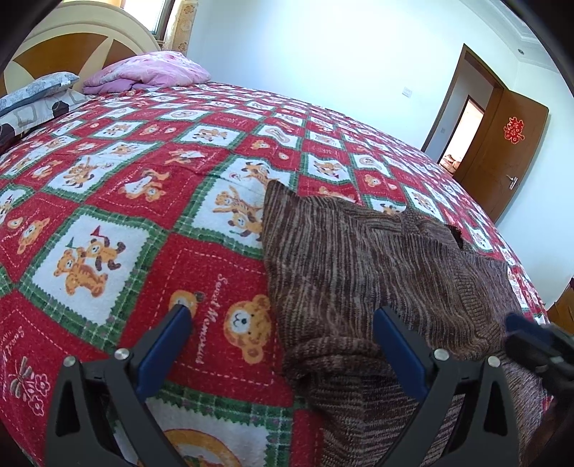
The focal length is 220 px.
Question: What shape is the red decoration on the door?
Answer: Flower-like

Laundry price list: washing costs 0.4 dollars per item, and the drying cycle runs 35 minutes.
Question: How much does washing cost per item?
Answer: 0.4 dollars

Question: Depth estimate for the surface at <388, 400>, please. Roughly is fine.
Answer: ~9 cm

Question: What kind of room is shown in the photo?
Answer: A bedroom

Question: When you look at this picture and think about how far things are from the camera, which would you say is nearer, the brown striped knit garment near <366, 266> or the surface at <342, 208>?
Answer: the brown striped knit garment near <366, 266>

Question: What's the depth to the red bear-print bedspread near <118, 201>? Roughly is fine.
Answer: ~14 cm

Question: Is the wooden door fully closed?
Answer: No, the door is open.

